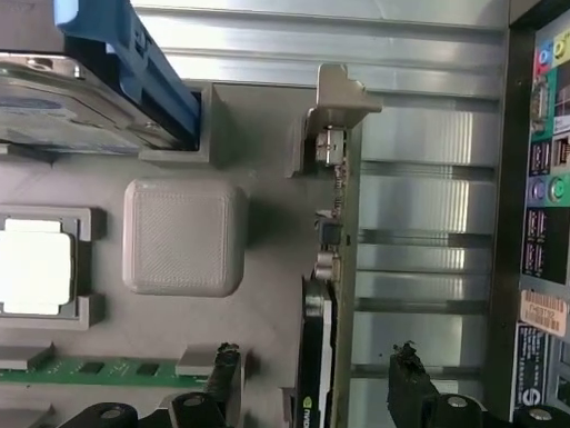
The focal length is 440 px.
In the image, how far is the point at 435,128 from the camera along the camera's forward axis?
25.3 centimetres

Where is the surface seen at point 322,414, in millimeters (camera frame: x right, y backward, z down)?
(15, -173, 81)

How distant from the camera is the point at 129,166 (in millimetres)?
243

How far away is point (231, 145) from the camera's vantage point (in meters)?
0.245

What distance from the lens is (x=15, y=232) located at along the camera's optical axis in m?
0.229

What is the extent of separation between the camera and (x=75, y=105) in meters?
0.132

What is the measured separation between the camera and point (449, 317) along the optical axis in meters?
0.254

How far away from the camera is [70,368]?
0.755 ft

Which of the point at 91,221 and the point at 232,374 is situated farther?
the point at 91,221

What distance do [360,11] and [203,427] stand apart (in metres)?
0.236

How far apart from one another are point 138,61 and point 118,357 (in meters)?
0.183

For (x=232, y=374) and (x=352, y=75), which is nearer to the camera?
(x=232, y=374)

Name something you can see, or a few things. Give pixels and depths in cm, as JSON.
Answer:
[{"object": "rounded square grey block", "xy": [183, 237], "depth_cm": 10.6}, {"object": "pale metal bracket", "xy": [340, 103], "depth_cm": 12.6}, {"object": "green memory stick", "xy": [87, 370], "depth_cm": 22.8}]

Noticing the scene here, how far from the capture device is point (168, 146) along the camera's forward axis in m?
0.204

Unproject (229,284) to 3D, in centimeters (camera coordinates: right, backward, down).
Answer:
(-1.4, -10.9, 1.7)

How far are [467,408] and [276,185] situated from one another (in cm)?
16.8

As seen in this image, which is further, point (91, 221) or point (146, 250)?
point (91, 221)

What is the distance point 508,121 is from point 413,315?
0.396 ft
